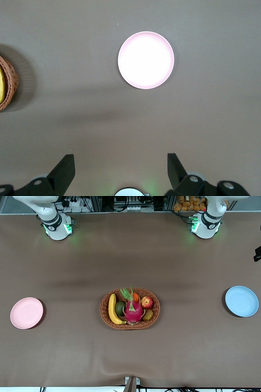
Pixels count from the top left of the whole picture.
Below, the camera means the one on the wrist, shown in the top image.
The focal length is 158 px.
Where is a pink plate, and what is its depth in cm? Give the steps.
Pixel: (146, 60)
Edges: (146, 31), (146, 89)
Size in the image = 89 − 31 = 58 px
Actual size ≈ 19.9 cm
Depth = focal length × actual size ÷ size in the image = 158 × 19.9 ÷ 58 = 54.2 cm
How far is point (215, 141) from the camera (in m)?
0.649
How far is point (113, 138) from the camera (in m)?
0.644
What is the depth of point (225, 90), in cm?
60.2
